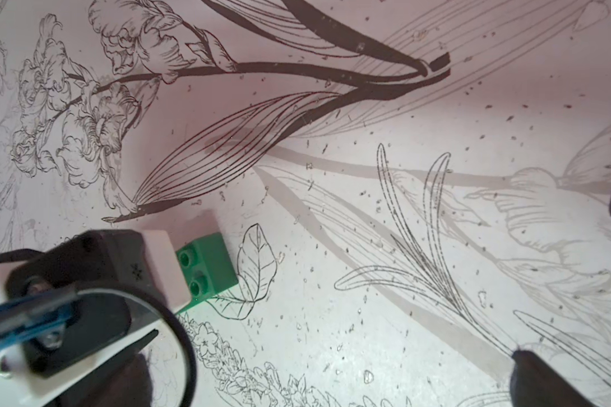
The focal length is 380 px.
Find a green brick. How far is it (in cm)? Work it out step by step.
Position in the image: (208, 264)
Opposite edges: (189, 243), (210, 298)
Size in pixels = √((210 − 189)² + (298 − 243)²) = 59 px
Physical size ≈ 3.2 cm
Distance = focal length × physical size ÷ size in pixels = 380 × 3.2 ÷ 59 = 20.6 cm
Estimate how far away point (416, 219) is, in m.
0.171
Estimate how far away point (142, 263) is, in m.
0.128
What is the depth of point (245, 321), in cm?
22.5
